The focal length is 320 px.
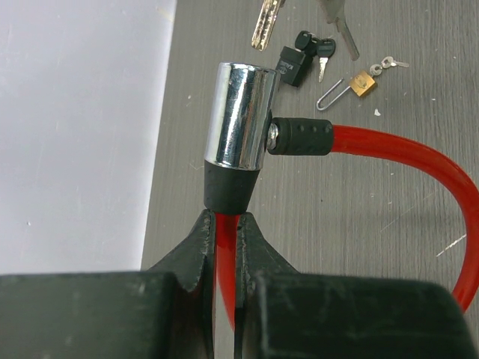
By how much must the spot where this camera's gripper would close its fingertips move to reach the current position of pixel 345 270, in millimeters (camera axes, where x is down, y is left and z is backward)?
(94, -139, -256)

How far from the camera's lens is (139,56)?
778 millimetres

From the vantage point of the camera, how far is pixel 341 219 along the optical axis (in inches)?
16.57

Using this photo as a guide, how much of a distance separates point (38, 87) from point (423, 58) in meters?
0.655

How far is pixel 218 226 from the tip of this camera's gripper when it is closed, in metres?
0.029

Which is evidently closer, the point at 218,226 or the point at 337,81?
the point at 218,226

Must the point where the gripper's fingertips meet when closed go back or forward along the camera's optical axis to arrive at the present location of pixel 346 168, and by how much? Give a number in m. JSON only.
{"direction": "forward", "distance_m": 0.281}

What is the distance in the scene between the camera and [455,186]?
18.6cm

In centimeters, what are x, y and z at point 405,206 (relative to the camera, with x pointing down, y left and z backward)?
(3.1, -18.9, -37.2)

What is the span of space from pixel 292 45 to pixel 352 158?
22.9 cm

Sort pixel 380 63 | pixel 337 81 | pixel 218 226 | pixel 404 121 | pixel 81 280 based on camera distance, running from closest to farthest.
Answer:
pixel 81 280 → pixel 218 226 → pixel 404 121 → pixel 380 63 → pixel 337 81

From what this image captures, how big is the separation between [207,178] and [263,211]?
38.4 cm

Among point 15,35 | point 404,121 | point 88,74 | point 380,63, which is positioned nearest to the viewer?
point 404,121

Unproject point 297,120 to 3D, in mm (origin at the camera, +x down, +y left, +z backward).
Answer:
(-25, -25, -140)

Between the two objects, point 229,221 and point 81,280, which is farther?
point 229,221

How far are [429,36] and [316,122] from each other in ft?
1.140

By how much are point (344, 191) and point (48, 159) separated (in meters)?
0.552

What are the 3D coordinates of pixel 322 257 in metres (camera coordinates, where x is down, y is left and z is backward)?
(0.103, -0.109, -0.428)

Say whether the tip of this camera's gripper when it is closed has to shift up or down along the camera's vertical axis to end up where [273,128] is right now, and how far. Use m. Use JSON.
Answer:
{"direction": "up", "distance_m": 0.040}

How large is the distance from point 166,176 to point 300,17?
41.2 centimetres

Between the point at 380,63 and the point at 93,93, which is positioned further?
the point at 93,93

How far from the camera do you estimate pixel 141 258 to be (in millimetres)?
731

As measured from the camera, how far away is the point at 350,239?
40.8cm

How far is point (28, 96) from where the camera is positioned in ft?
1.976

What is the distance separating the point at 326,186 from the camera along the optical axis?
0.445 m

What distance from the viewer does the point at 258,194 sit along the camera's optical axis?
1.718ft

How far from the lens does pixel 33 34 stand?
2.023 ft
